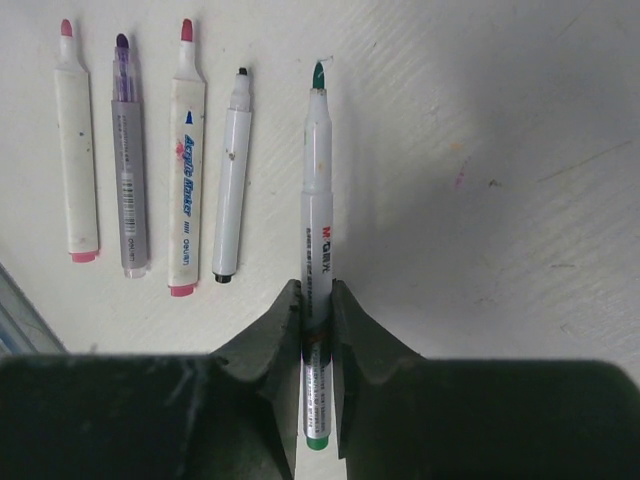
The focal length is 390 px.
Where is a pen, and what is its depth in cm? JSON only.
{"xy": [125, 105], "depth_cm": 15.8}
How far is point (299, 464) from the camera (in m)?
0.188
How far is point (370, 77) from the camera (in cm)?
12.4
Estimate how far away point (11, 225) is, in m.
0.228
